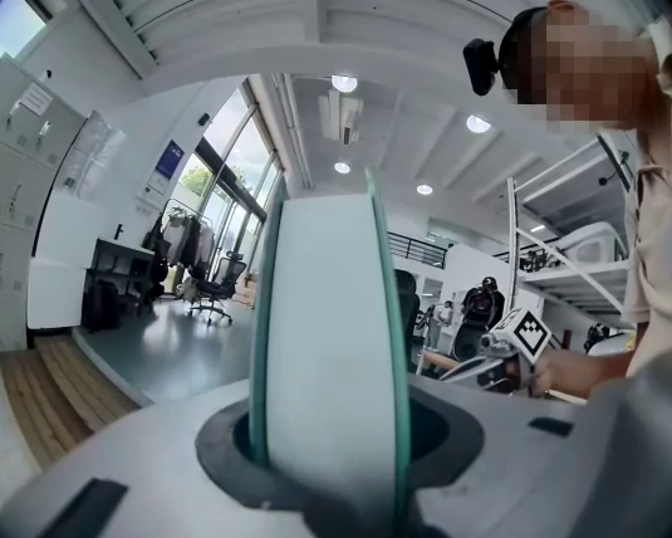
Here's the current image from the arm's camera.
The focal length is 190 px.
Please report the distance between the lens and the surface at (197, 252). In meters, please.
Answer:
The camera is 2.615 m from the surface at (197, 252).
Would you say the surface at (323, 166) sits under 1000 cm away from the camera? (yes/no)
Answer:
Yes.
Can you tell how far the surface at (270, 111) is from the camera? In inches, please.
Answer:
Somewhere near 144.0 in.
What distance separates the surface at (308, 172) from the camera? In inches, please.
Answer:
That's 248.7 in.
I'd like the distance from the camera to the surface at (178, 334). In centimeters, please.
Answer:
Looks like 168.0 cm.
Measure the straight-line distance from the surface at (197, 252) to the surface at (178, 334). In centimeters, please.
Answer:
Roughly 144.3 cm in a straight line.
